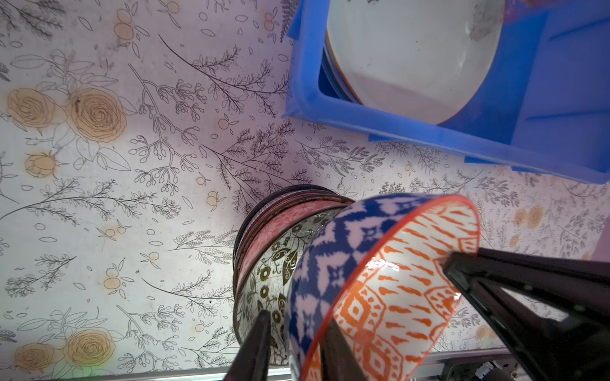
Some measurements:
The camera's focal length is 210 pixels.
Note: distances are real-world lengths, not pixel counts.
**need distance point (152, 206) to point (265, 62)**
About 16.4 centimeters

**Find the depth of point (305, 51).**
About 11.7 centimeters

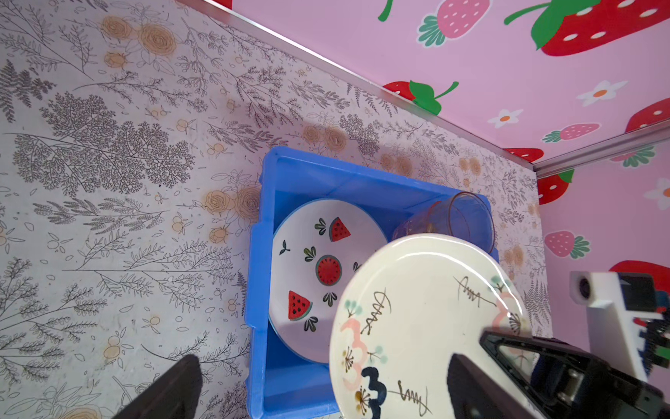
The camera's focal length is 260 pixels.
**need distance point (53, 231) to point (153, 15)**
About 26.8 centimeters

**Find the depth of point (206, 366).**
About 27.8 centimeters

